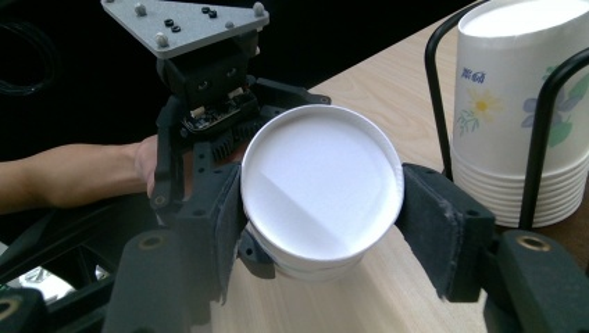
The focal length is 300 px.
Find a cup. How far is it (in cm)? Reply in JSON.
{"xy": [320, 183], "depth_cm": 9.0}
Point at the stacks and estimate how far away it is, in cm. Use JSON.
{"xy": [513, 104], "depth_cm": 14.6}
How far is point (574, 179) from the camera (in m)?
0.168
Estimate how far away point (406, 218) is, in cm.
9.5
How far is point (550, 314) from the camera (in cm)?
4.9
